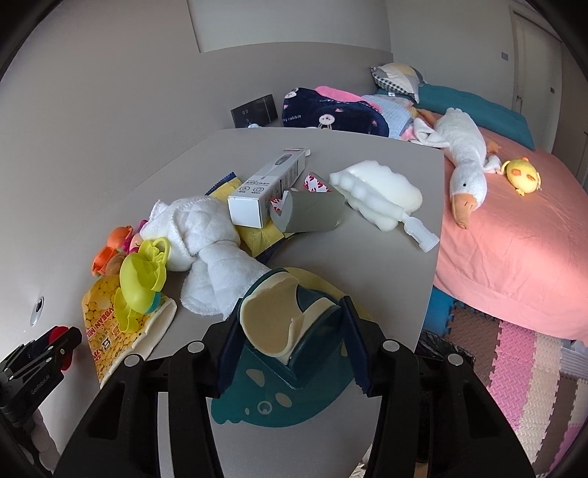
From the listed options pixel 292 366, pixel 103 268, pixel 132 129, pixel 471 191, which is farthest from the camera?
pixel 471 191

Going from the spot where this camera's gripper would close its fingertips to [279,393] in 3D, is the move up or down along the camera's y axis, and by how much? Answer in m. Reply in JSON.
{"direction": "down", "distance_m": 0.041}

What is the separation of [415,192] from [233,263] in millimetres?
153

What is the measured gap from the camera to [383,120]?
1.616ft

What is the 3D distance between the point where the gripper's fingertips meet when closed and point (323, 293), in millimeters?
20

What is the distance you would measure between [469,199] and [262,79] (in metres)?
0.72

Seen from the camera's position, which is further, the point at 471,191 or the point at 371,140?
the point at 471,191

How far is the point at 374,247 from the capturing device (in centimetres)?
17.5

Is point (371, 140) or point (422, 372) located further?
point (371, 140)

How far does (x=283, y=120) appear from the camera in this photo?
589 millimetres

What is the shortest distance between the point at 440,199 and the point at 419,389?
0.21 metres

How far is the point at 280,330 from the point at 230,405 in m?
0.06

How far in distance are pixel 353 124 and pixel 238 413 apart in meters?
0.57

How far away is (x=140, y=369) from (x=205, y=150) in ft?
1.44

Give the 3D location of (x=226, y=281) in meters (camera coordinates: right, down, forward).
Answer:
(-0.043, 0.022, 0.138)

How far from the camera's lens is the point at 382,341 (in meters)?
0.08

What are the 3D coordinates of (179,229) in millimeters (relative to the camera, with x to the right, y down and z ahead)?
(-83, -13, 148)

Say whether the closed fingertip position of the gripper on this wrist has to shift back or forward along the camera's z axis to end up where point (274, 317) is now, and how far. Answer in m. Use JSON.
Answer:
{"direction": "back", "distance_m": 0.031}

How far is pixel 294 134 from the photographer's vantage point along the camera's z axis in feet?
1.21

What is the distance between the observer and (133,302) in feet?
0.40

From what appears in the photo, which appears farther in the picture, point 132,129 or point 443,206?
point 132,129

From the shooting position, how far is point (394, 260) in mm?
164

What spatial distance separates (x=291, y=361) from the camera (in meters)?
0.09

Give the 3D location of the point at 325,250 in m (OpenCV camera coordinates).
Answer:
(0.025, 0.002, 0.181)

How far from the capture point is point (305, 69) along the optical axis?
26.08 inches

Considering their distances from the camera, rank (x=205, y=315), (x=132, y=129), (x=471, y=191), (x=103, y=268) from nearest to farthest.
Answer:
1. (x=205, y=315)
2. (x=103, y=268)
3. (x=132, y=129)
4. (x=471, y=191)

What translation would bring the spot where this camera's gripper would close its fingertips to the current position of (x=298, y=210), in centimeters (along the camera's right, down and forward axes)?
(0.2, -6.2, 2.5)
